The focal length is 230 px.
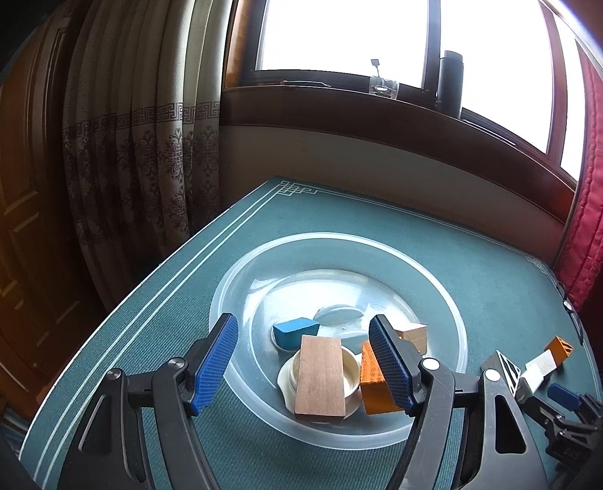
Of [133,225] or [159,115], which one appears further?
[133,225]

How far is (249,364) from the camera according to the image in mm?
156

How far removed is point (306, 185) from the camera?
1.594ft

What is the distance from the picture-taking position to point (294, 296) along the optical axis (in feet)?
0.750

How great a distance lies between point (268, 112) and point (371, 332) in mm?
560

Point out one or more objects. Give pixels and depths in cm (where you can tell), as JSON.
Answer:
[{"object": "clear plastic bowl", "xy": [241, 271]}, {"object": "orange block", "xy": [371, 381], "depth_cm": 12.2}, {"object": "brown wooden block", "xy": [320, 381], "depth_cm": 11.8}, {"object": "patterned curtain", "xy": [143, 143], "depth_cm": 46.4}, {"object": "glass", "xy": [384, 87]}, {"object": "dark flask", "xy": [450, 83], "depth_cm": 33.9}]

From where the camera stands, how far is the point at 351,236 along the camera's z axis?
0.864ft

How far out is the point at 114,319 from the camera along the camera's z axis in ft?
0.542

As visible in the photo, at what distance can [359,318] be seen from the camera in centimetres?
21.1

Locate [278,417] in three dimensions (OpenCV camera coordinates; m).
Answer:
(-0.013, 0.089, 0.105)

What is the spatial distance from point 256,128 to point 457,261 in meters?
0.541

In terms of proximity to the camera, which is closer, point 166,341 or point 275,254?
point 166,341

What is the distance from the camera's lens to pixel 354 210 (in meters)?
0.409

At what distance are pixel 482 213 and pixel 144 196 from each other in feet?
3.097

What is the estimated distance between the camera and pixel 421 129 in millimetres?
404

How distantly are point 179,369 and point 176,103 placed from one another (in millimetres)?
586

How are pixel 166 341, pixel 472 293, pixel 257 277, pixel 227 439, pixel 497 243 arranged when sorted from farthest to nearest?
1. pixel 497 243
2. pixel 472 293
3. pixel 257 277
4. pixel 166 341
5. pixel 227 439

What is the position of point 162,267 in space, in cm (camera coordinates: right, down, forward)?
(-16.3, 1.4, 23.6)
